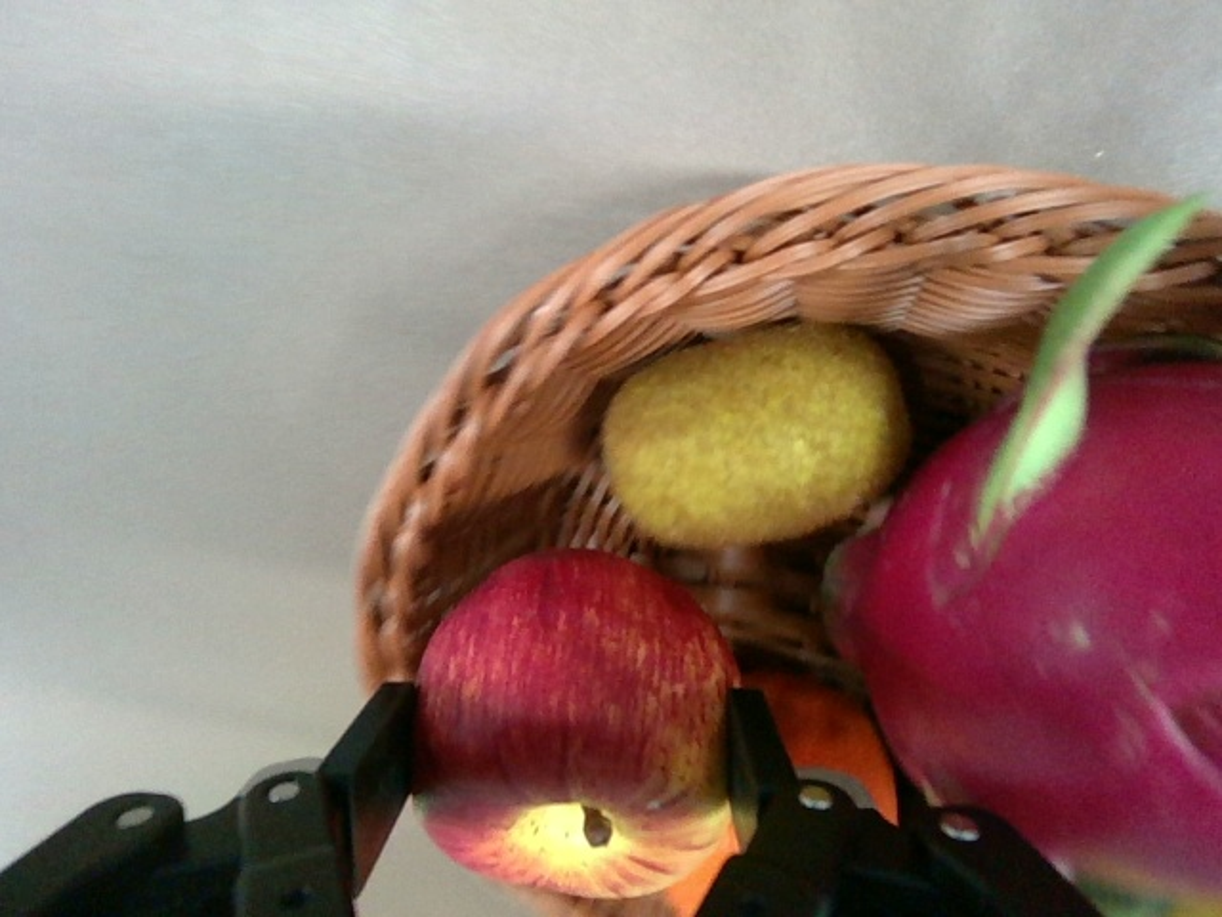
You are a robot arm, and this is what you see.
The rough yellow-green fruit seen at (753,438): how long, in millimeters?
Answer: approximately 64mm
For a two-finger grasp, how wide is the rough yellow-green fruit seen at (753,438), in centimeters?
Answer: approximately 4.5cm
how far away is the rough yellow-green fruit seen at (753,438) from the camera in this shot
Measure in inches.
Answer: approximately 5.8in
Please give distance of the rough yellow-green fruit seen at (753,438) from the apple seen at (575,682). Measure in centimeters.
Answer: approximately 5.8cm
